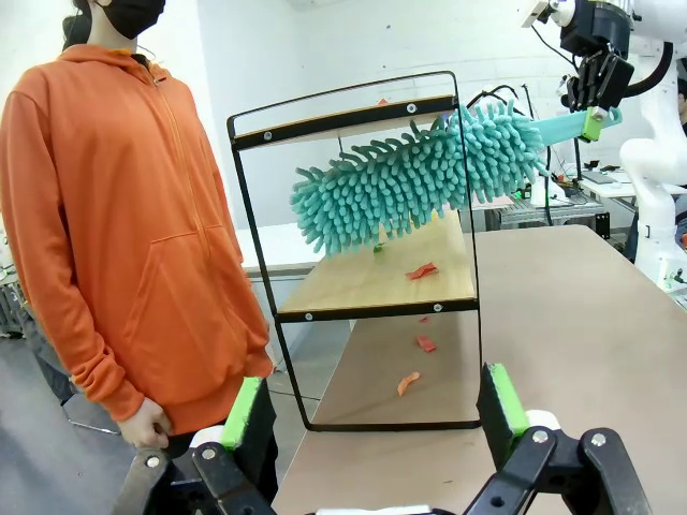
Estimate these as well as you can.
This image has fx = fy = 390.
Distance of the point at <349, 221> from camera < 17 cm? Nope.
What is the distance between the camera and the orange hoodie located at <119, 214>? In camera coordinates, the orange hoodie located at <119, 214> has a depth of 47.3 cm.
Estimate the camera's range to the point at <571, 326>. Measured from the camera, the point at <571, 326> is 53.4 cm away.
